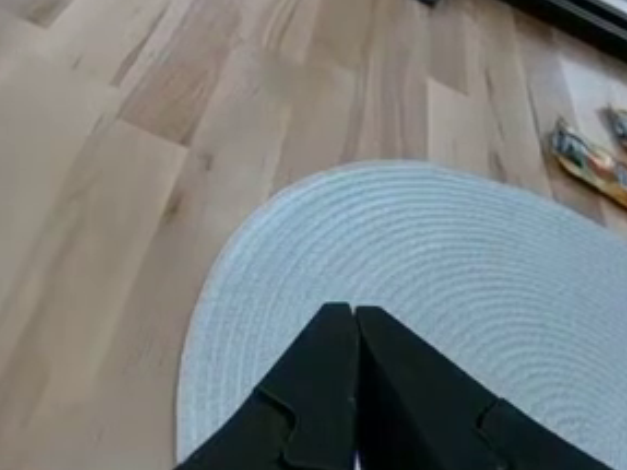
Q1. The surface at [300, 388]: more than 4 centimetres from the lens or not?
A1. yes

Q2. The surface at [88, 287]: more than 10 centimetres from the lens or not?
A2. yes

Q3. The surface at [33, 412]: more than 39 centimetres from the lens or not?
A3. no

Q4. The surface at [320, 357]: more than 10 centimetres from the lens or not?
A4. no

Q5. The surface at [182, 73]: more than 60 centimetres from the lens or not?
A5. no

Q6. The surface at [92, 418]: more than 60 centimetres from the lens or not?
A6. no

